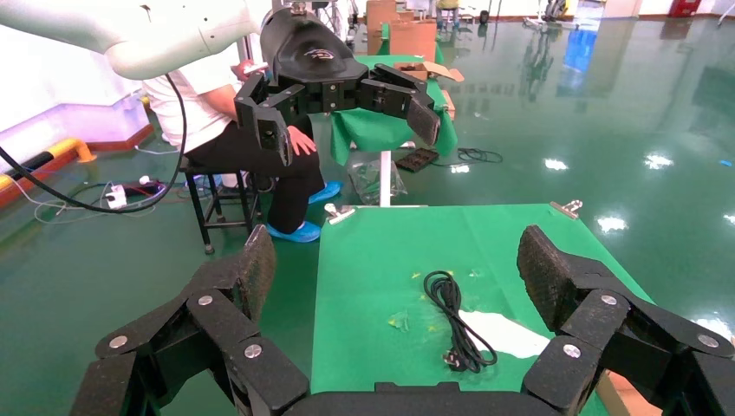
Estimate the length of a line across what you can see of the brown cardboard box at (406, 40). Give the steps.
Real size: about 41.4 cm
Endpoints: (390, 40), (435, 40)
Size in pixels = 435 - 390 = 45 px
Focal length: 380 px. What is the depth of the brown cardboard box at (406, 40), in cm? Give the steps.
Depth = focal length * real size / size in pixels = 380 * 41.4 / 45 = 349.6 cm
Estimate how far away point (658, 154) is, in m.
2.711
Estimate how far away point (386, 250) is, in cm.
79.9
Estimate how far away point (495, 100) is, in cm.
371.9
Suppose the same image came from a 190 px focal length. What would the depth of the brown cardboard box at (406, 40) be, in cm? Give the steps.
Depth = focal length * real size / size in pixels = 190 * 41.4 / 45 = 174.8 cm
